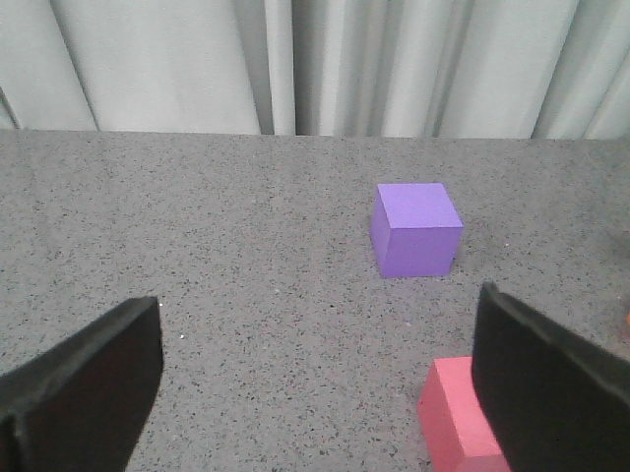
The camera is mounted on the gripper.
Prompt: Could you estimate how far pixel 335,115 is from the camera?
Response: 61 centimeters

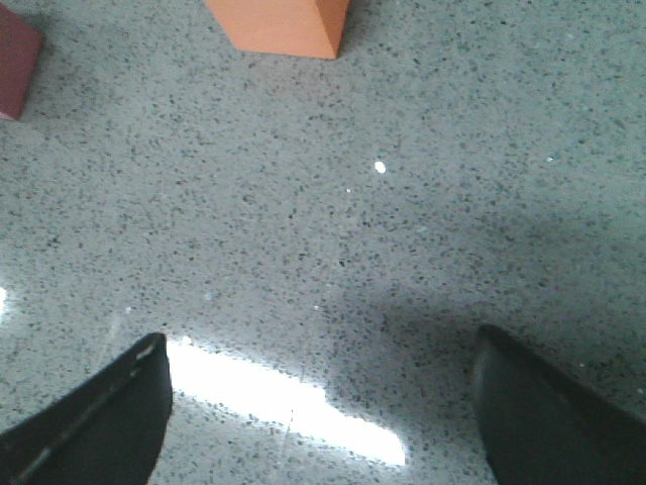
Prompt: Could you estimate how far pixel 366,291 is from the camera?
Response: 25 centimeters

